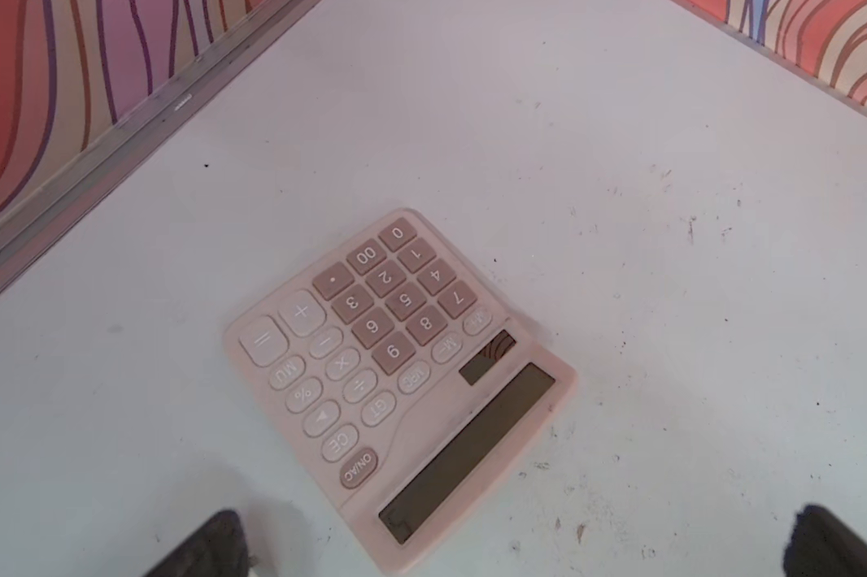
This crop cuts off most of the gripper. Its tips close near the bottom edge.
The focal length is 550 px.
lateral correction for the pink calculator at (407, 389)	Left 0.049 meters.
end effector approach distance the pink calculator at (407, 389)	0.145 meters.
